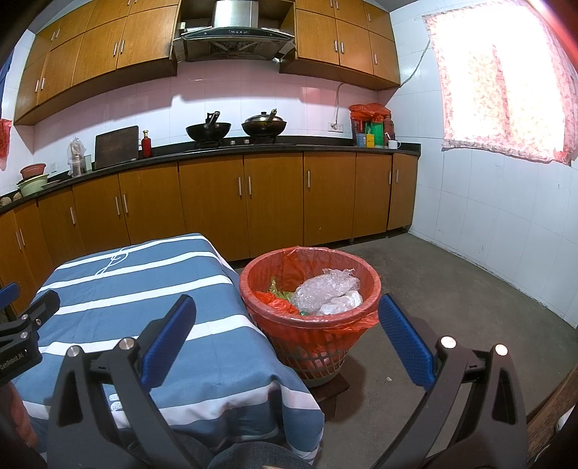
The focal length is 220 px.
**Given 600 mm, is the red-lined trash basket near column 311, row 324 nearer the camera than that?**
Yes.

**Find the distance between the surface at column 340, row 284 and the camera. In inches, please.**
~15.6 in.

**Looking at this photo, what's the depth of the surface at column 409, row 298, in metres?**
~1.056 m.

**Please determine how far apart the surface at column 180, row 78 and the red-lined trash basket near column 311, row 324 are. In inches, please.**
~76.4 in.

